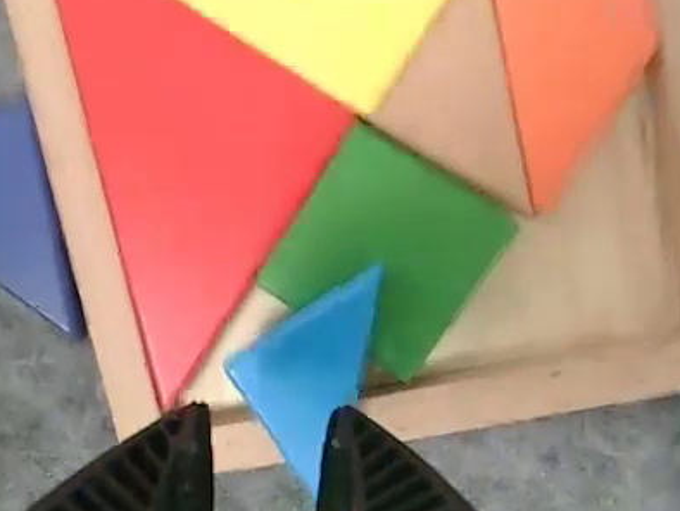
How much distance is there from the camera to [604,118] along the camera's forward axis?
150 mm

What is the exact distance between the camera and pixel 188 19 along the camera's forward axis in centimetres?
15.0

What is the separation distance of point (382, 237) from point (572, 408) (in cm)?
5.1

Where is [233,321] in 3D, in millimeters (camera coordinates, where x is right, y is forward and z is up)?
(-22, 160, -14)

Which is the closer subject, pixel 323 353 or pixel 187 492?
pixel 187 492

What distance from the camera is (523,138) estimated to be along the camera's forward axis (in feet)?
0.496

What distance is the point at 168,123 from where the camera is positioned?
0.494 feet

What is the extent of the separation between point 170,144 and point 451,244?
5.7 cm

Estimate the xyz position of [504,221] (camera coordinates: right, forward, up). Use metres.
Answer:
(0.030, 0.151, 0.006)

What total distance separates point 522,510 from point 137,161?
0.106 metres

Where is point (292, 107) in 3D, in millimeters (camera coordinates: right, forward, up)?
(-9, 150, 28)

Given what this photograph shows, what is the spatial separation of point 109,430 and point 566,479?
97 millimetres

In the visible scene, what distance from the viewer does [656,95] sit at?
0.152m

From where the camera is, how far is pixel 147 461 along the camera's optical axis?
0.355 ft

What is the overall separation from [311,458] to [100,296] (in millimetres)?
52

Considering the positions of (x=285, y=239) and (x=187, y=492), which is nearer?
(x=187, y=492)

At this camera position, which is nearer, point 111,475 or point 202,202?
point 111,475

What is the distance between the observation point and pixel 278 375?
147 millimetres

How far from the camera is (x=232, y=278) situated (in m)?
0.154

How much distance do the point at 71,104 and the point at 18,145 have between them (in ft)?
0.046

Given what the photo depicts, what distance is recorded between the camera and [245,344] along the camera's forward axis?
0.529 ft
